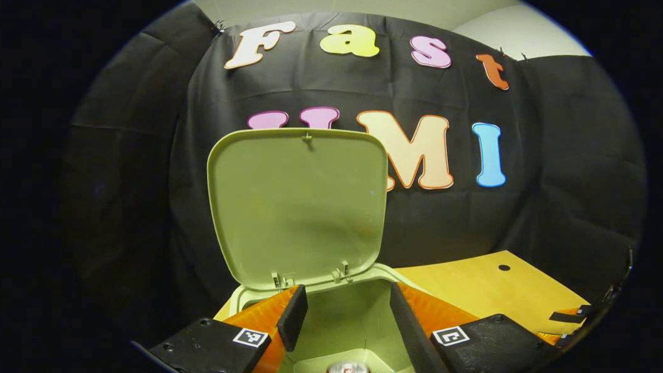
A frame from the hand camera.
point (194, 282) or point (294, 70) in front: point (294, 70)
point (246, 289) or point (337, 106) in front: point (246, 289)
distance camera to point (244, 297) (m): 0.172
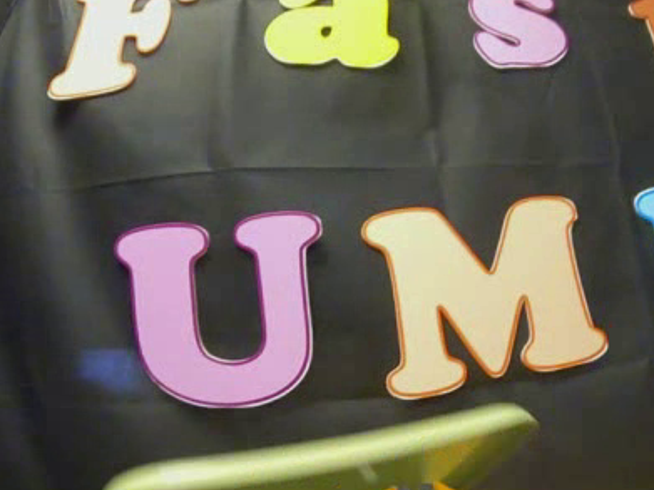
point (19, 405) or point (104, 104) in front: point (19, 405)
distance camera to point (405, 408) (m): 0.679
